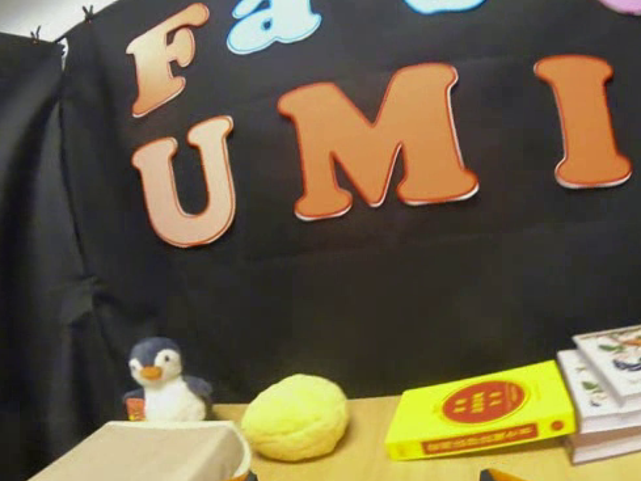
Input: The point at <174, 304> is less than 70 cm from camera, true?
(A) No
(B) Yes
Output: (A)
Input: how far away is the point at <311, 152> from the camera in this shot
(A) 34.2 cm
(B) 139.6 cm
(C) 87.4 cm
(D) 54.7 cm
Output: (C)
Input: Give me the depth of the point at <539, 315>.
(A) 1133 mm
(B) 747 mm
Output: (B)
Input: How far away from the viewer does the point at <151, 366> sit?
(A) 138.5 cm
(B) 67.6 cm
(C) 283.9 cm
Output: (B)
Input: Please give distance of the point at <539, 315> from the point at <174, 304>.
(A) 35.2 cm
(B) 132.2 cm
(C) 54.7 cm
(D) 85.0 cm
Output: (D)
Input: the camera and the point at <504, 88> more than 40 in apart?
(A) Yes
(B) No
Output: (B)
